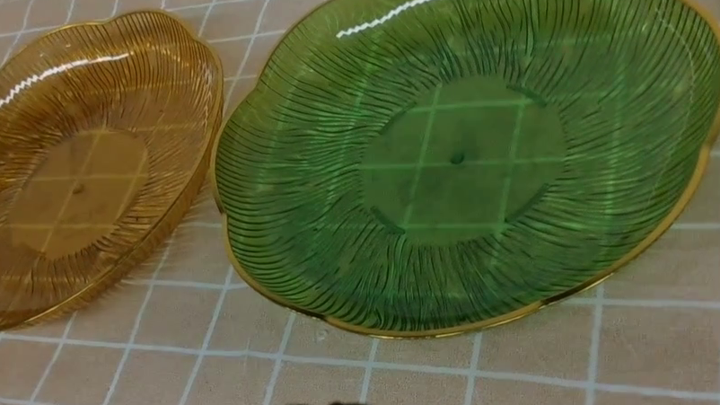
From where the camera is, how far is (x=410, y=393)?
1.182 ft

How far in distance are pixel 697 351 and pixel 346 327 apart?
0.459ft

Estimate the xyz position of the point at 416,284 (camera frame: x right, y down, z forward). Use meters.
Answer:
(0.027, 0.039, 0.391)

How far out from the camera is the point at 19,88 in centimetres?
59.2

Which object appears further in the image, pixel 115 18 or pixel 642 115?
pixel 115 18

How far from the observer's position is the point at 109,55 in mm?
573

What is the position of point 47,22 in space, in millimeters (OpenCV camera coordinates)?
(-272, -156, 703)

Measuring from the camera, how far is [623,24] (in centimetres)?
41.7

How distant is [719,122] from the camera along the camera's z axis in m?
0.343

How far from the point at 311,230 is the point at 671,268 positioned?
0.176 metres

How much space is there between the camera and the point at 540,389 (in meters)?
0.340

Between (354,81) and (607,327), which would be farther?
(354,81)

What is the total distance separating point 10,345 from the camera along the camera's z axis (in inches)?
18.89

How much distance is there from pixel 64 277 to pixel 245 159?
0.473ft

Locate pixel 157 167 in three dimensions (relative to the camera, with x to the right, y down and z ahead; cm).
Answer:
(-13.1, -2.3, 52.3)

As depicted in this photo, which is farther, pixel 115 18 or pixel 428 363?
pixel 115 18

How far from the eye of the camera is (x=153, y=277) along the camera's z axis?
1.527 feet

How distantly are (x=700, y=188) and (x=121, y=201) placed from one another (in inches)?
13.23

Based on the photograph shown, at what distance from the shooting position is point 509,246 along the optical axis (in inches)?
15.18

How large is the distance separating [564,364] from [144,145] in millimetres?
322

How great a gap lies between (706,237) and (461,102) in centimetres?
14.8
